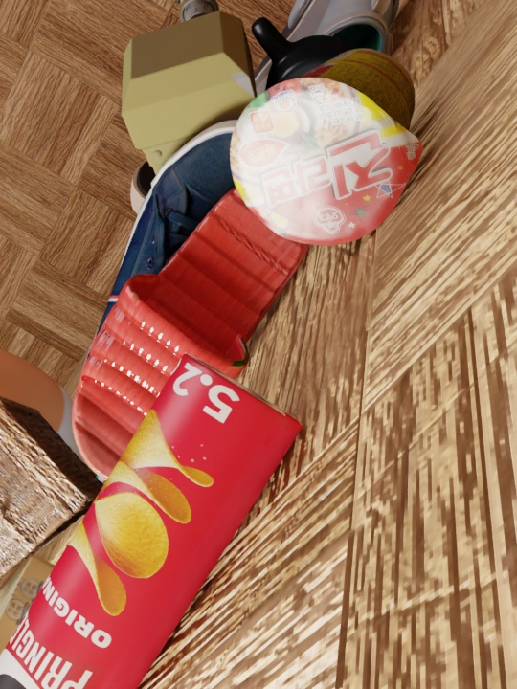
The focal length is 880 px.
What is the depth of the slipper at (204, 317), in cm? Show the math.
Opposite edges: (75, 442), (303, 245)
Real size across the line of sight ≈ 21.6 cm
Size in pixels = √((303 − 75)² + (442 − 245)²) = 301 px
Distance = focal length × real size / size in pixels = 880 × 21.6 / 301 = 63.1 cm
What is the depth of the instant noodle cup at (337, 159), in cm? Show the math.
Opposite edges: (344, 52), (344, 243)
Real size across the line of sight ≈ 11.6 cm
Size in pixels = 243 − 52 = 191 px
Distance = focal length × real size / size in pixels = 880 × 11.6 / 191 = 53.4 cm
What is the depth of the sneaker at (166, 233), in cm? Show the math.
Opposite edges: (234, 120), (101, 328)
Real size across the line of sight ≈ 19.5 cm
Size in pixels = √((234 − 101)² + (328 − 120)²) = 247 px
Distance = focal length × real size / size in pixels = 880 × 19.5 / 247 = 69.5 cm
